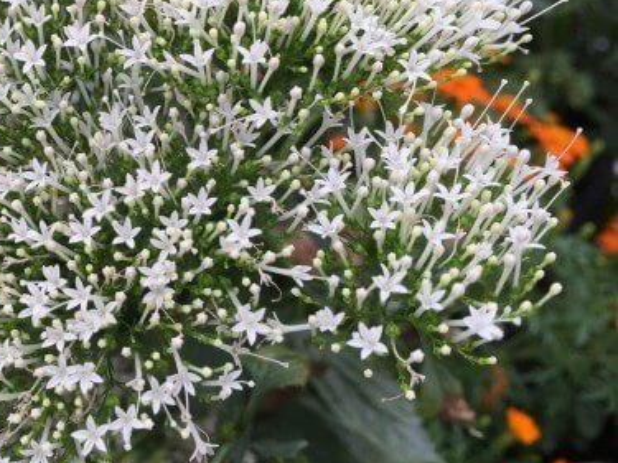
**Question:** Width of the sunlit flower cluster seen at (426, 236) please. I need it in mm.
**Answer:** 36 millimeters

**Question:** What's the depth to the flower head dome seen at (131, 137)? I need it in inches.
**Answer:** 8.7 inches

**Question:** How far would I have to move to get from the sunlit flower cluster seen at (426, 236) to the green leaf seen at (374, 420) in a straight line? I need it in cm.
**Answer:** 7.3 centimeters

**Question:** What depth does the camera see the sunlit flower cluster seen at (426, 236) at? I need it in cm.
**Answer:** 21.2 centimeters

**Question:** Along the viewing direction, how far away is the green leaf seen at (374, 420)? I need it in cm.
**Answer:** 27.4 centimeters

